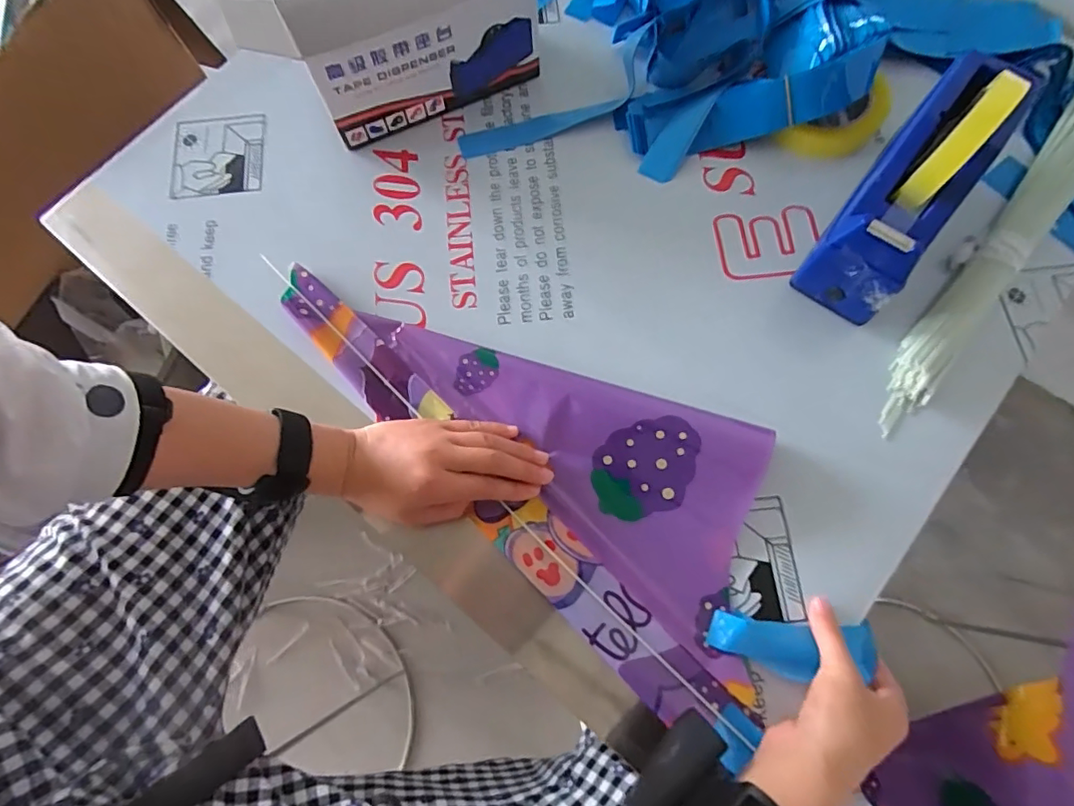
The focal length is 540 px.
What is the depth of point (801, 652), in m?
0.382
